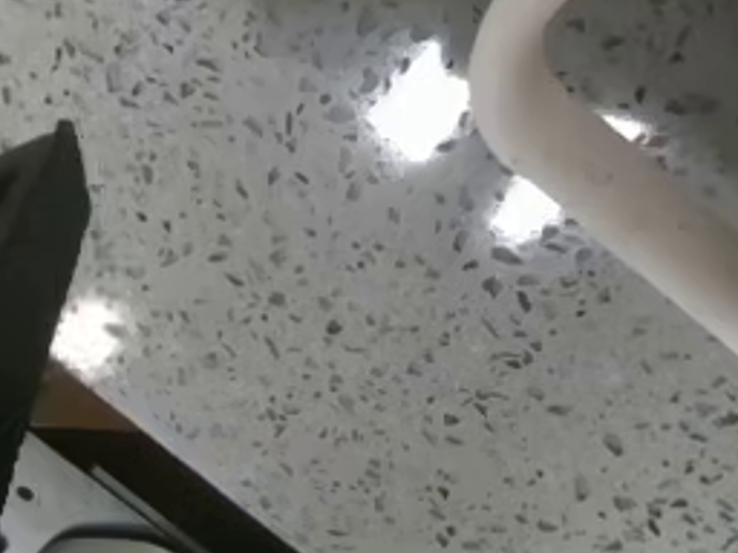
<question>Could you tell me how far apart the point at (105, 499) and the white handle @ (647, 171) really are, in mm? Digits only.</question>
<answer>232</answer>
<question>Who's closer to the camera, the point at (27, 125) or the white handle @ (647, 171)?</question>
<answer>white handle @ (647, 171)</answer>
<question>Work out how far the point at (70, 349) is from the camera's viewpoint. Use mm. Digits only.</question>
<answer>209</answer>
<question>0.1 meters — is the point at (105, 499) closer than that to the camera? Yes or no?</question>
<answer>no</answer>
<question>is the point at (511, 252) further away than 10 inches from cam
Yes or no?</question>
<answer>no</answer>
